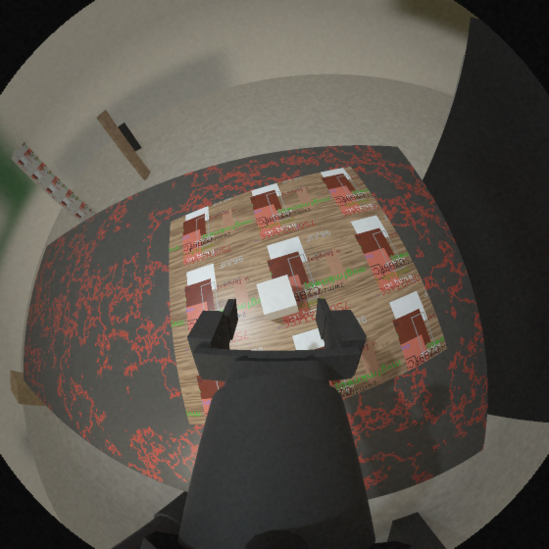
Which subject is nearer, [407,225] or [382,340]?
[382,340]

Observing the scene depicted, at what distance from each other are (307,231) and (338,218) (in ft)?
0.211

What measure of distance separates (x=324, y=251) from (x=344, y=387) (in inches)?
8.24

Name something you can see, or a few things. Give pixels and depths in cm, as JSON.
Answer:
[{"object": "cube", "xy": [277, 297], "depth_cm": 25.8}]

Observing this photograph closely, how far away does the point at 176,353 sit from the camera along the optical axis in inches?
11.52

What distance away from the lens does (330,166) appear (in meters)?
0.400

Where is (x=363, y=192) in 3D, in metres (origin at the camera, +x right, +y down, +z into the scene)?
(0.176, -0.163, 0.357)

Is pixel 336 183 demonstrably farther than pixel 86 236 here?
No

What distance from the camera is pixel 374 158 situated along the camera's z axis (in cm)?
39.6

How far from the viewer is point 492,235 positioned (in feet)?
0.889

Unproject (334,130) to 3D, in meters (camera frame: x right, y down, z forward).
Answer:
(0.566, -1.348, 1.526)

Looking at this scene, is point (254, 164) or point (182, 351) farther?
point (254, 164)

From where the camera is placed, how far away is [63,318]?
0.378 meters

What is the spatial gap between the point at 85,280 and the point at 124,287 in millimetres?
215

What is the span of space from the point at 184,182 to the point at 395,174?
0.519m

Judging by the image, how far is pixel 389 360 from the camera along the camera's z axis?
0.239 metres

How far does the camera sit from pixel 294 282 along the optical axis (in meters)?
0.308

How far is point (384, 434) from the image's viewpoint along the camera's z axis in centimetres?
19.7
